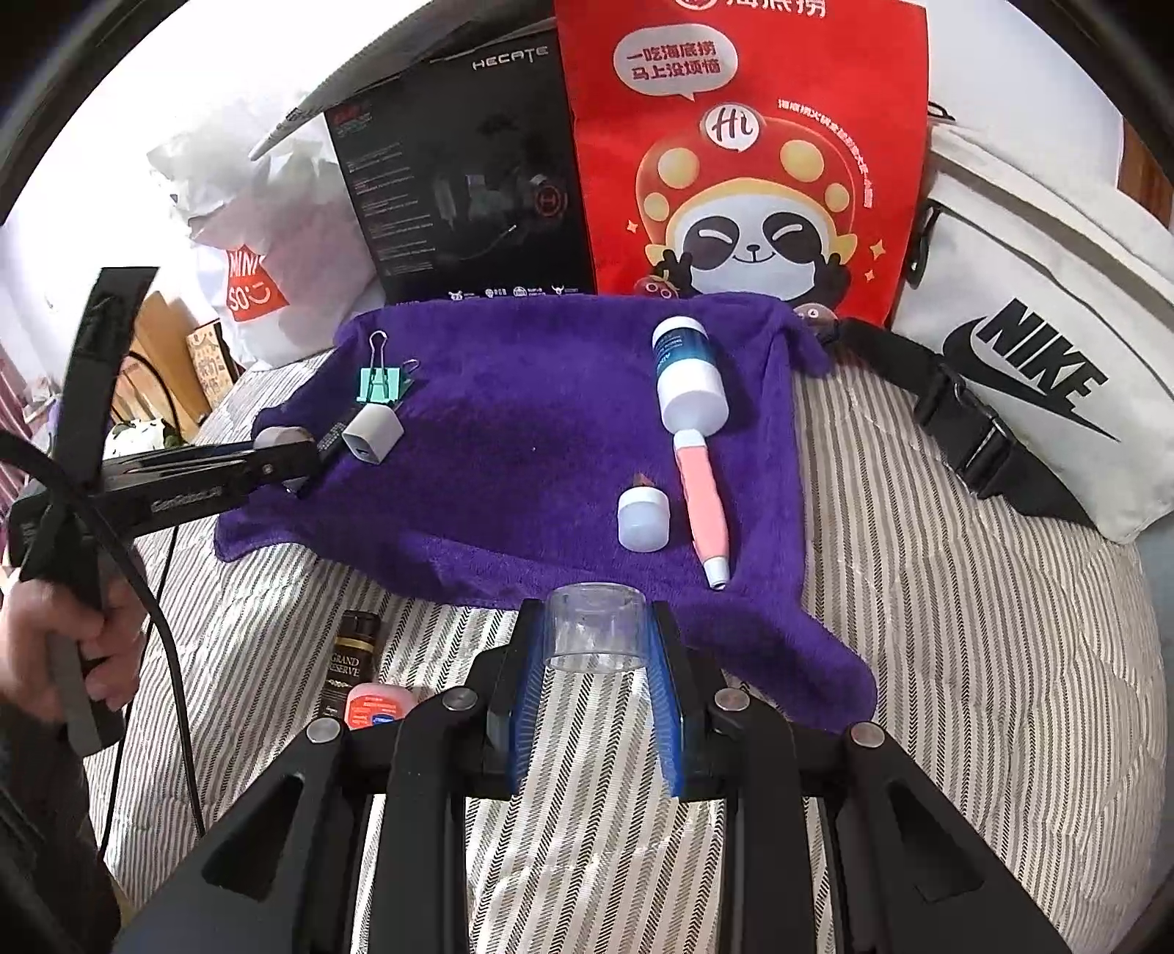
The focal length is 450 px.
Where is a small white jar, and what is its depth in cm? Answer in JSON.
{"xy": [644, 519], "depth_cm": 19.3}
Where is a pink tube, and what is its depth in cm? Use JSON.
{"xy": [701, 507], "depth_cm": 20.2}
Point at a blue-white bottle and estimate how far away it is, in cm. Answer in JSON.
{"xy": [690, 375], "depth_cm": 22.4}
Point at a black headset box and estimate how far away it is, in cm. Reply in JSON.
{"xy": [470, 184], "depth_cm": 27.4}
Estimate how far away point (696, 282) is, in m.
0.285
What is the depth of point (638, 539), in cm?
19.5
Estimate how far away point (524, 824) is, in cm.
14.1
